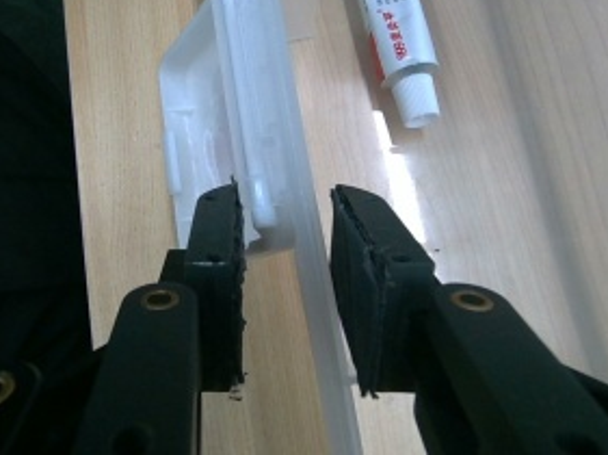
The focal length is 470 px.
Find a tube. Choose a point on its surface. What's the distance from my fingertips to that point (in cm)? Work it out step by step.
Where the fingertips would meet: at (283, 222), depth: about 11.2 cm
Tube: at (394, 48), depth: about 17.3 cm
Forward = object depth - fingertip depth = 17.3 - 11.2 = 6.1 cm
Right of the fingertips: about 4.6 cm
Down from the fingertips: about -6.0 cm
Straight-line distance = sqrt(forward^2 + right^2 + down^2) = sqrt(6.1^2 + 4.6^2 + (-6.0)^2) = 9.7 cm
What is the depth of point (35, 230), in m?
0.226
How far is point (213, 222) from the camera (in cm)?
8.7
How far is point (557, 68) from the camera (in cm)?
18.7
